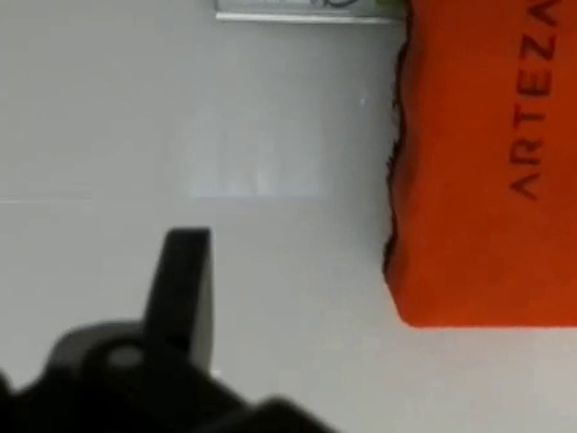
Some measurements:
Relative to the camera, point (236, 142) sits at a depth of 26.5 centimetres.
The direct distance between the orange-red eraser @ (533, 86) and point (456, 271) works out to 4.5 centimetres.
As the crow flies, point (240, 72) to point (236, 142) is 2.0 centimetres.
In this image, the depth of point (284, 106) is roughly 26.3 centimetres.
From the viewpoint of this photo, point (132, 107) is 26.3 centimetres away.
